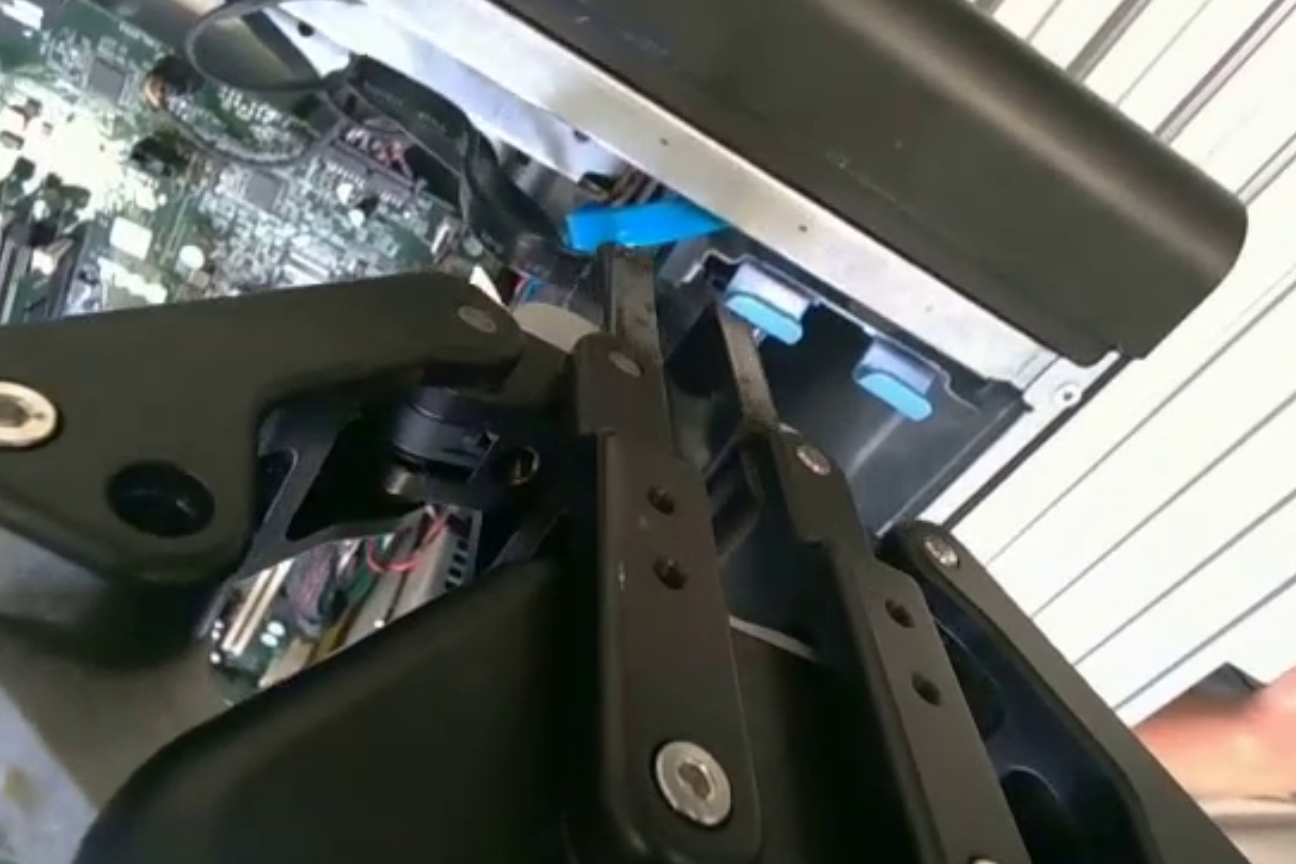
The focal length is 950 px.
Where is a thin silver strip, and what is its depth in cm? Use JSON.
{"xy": [886, 282], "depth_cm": 16.7}
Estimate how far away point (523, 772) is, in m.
0.069
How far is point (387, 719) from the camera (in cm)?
6.8
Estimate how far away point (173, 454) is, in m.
0.072
